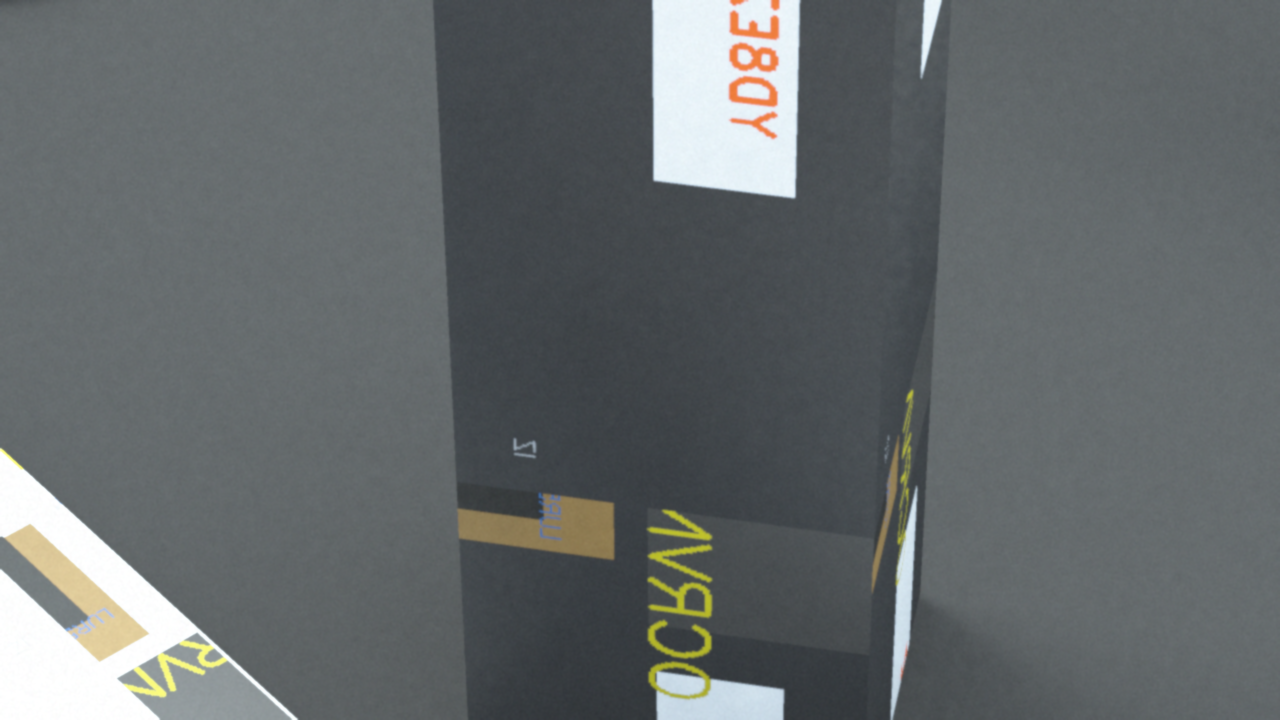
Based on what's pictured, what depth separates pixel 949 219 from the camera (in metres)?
0.81

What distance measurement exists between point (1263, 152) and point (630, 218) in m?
0.26

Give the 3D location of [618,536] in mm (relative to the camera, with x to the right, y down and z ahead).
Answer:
(-3, 27, 648)

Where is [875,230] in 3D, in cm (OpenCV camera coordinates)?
(3.4, -1.9, 59.7)

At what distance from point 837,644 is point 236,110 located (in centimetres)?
23.6

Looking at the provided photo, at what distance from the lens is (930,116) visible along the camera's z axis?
0.64 metres

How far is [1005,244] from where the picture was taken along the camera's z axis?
0.81 meters

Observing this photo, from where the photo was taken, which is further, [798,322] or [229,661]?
[229,661]

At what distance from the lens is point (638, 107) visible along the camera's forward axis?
23.28 inches

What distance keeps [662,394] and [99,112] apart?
0.25 metres

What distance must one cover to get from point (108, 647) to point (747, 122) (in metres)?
0.18

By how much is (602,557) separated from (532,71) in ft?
0.31

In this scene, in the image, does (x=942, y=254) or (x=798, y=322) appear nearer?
(x=798, y=322)

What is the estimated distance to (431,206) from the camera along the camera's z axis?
815mm

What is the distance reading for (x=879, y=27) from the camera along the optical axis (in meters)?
0.57

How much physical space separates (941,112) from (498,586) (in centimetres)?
10.2

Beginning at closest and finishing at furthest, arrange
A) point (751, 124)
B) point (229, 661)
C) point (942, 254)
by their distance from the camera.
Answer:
1. point (751, 124)
2. point (229, 661)
3. point (942, 254)

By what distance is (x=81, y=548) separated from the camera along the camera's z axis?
0.73 metres

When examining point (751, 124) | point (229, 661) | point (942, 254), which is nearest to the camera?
point (751, 124)

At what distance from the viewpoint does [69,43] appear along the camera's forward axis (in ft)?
2.81

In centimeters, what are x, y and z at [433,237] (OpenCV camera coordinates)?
(-4.0, -2.4, 80.8)

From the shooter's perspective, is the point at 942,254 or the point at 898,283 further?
the point at 942,254

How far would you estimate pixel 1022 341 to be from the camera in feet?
2.57
